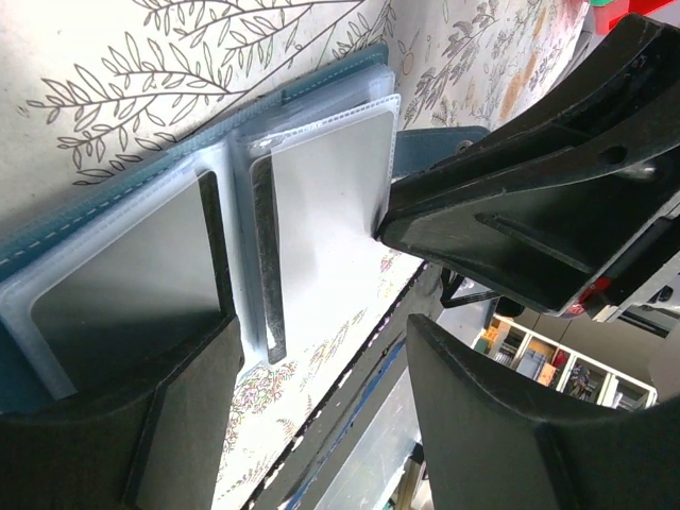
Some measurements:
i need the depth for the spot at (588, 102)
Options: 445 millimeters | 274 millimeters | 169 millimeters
169 millimeters
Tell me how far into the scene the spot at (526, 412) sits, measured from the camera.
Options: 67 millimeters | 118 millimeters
67 millimeters
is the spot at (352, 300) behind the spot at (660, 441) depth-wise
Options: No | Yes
Yes
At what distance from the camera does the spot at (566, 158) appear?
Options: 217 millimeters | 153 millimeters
153 millimeters
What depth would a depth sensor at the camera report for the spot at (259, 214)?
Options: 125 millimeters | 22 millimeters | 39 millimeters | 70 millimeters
125 millimeters
